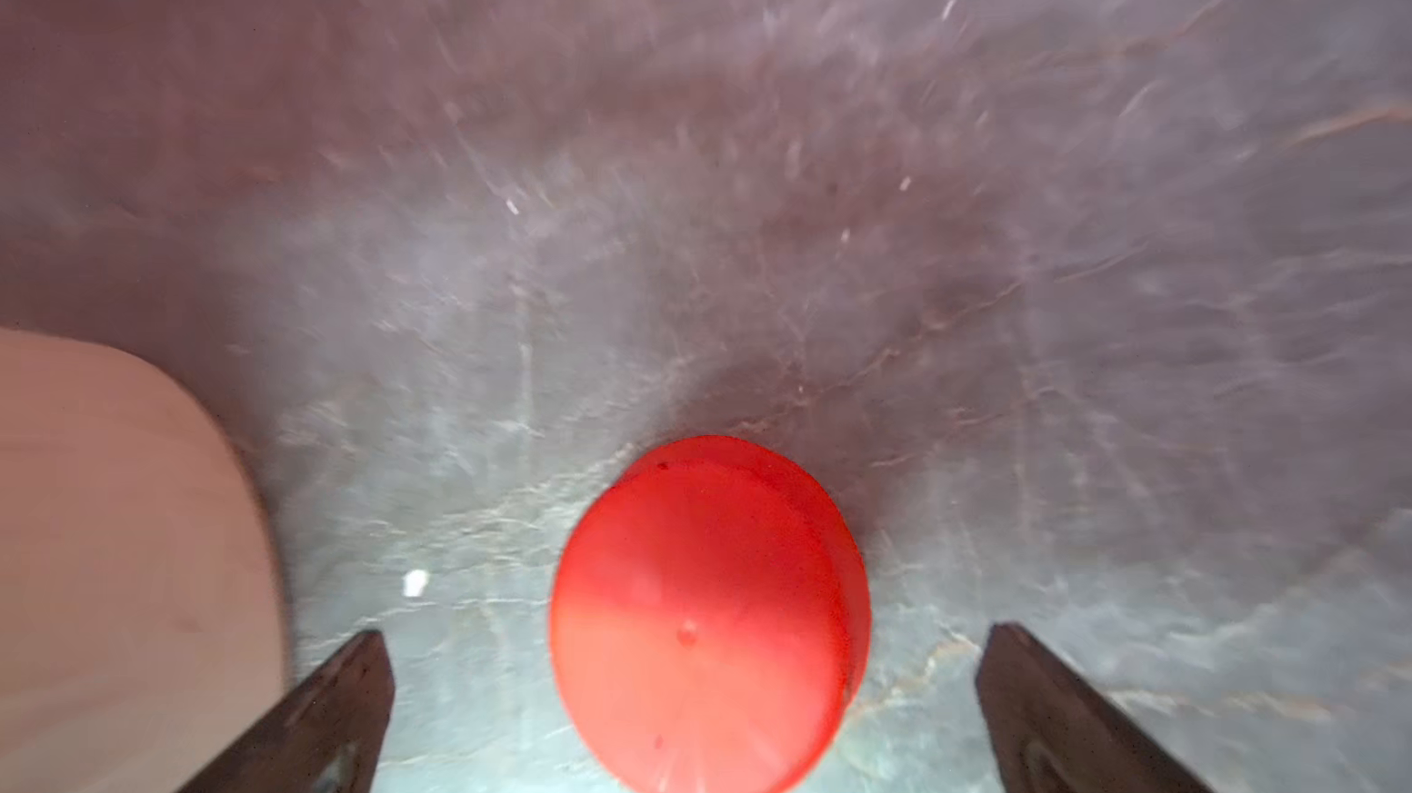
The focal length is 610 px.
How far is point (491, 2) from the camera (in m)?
0.196
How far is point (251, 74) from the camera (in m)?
0.219
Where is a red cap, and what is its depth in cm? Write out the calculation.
Pixel: (706, 629)
Edge pixels: (561, 557), (850, 691)
Size in the image = sqrt((850 - 561)^2 + (691 - 557)^2) = 319 px
True size: about 6.3 cm
Distance from the camera = focal length * true size / size in the image = 610 * 6.3 / 319 = 12.0 cm
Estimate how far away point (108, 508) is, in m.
0.151
